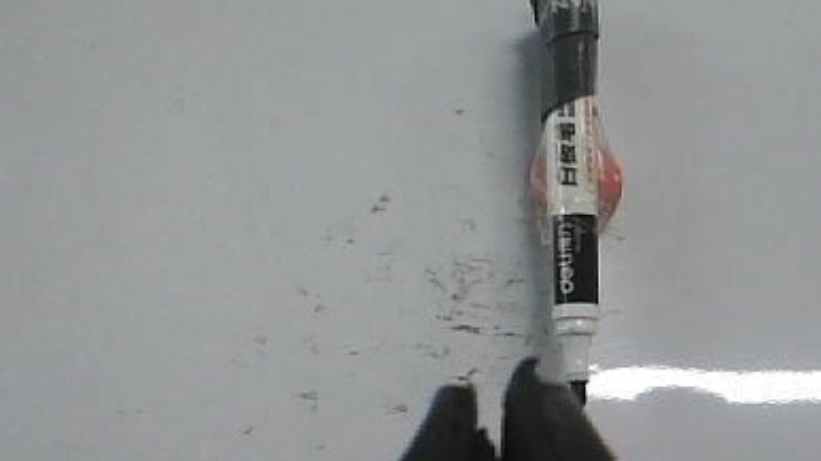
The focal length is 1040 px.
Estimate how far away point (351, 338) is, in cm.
33.8
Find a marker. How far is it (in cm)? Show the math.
Position in the image: (575, 175)
Endpoints: (533, 194), (619, 182)
Size in the image = √((619 − 533)² + (194 − 182)²) = 87 px
Physical size ≈ 2.8 cm
Distance = focal length × physical size ÷ size in the image = 1040 × 2.8 ÷ 87 = 33.5 cm
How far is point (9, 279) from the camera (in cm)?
34.1
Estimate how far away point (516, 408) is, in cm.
11.9
